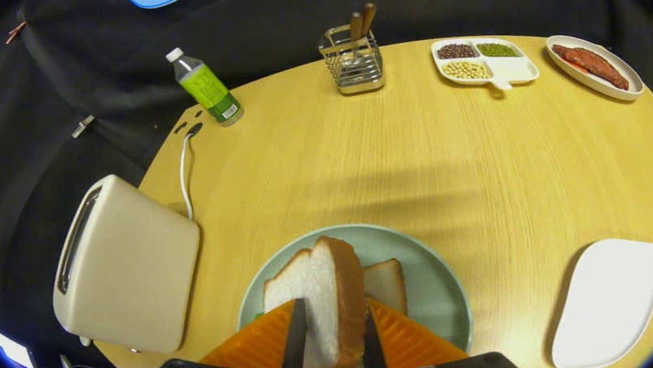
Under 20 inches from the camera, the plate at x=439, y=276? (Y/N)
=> Y.
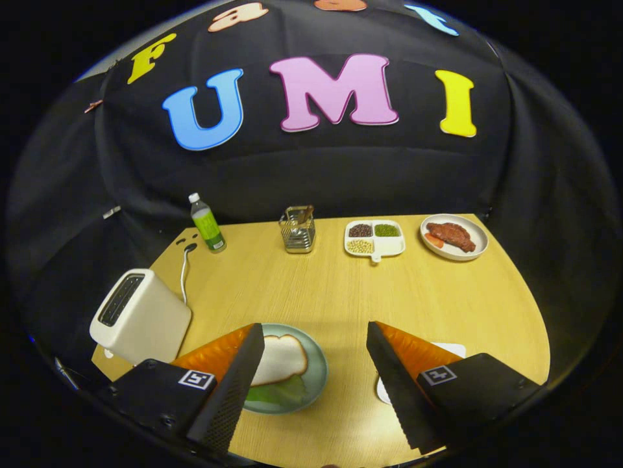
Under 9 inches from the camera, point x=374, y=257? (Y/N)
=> N.
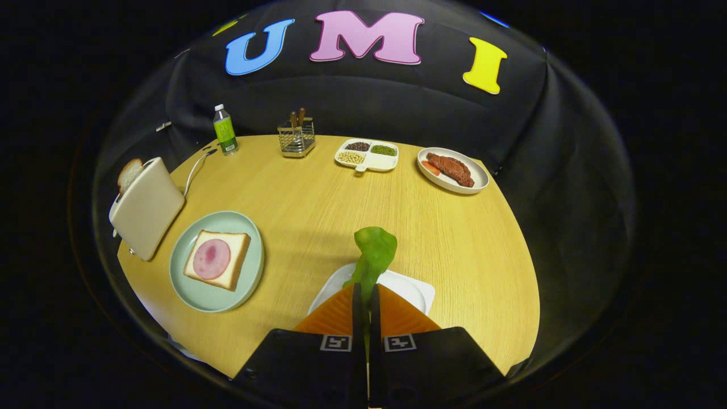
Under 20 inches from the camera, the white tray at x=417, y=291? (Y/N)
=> Y.
